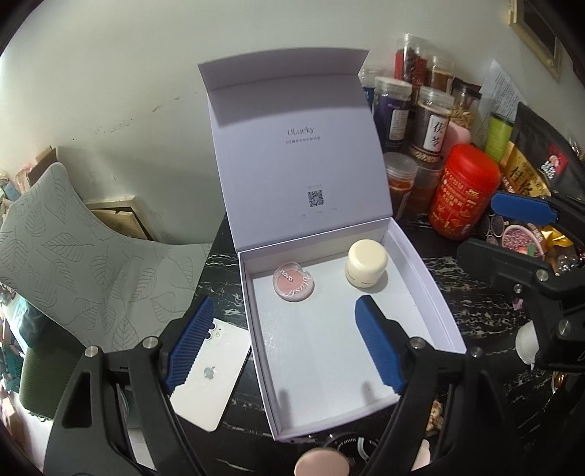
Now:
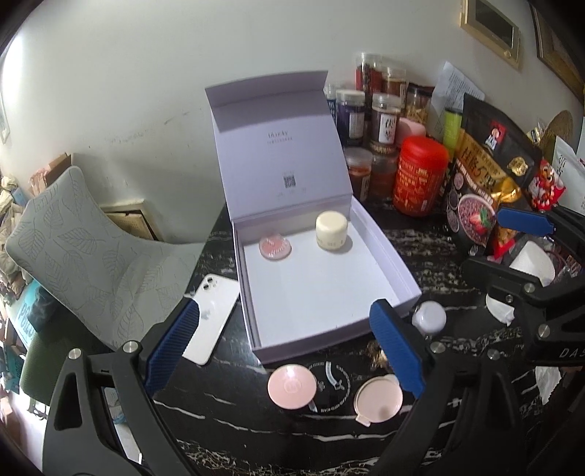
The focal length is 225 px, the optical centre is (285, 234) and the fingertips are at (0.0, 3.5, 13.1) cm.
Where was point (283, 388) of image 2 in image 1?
[311, 473]
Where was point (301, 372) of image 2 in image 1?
[331, 458]
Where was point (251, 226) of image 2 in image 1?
[263, 255]
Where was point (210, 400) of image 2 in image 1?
[223, 465]
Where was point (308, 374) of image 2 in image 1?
[339, 459]
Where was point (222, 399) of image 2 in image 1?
[237, 465]
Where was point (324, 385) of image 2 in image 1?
[355, 460]
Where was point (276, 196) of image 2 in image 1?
[298, 217]
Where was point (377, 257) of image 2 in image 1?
[416, 298]
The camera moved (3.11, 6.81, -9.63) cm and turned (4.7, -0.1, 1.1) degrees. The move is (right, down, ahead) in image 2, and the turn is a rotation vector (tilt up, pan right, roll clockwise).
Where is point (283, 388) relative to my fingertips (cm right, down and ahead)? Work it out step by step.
Match in image 1: (311, 473)
Lens distortion: too large to triangulate
Depth by eye ≈ 19.1 cm
Right of the camera ≈ -0.2 cm
Down from the camera ≈ 15.7 cm
Offset = (right, down, depth) − fingertips = (-0.2, 15.7, 19.1) − (0.0, 3.5, 13.1) = (-0.2, 12.2, 6.0) cm
If I closed now, would that point be between the fingertips? no
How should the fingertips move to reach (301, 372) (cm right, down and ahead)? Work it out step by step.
Match in image 1: (331, 458)
Lens distortion: too large to triangulate
Depth by eye ≈ 20.2 cm
Right of the camera ≈ 1.6 cm
Down from the camera ≈ 14.3 cm
Offset = (right, down, depth) − fingertips = (1.6, 14.3, 20.2) − (0.0, 3.5, 13.1) = (1.6, 10.8, 7.1) cm
If I closed now, would that point be between the fingertips? no
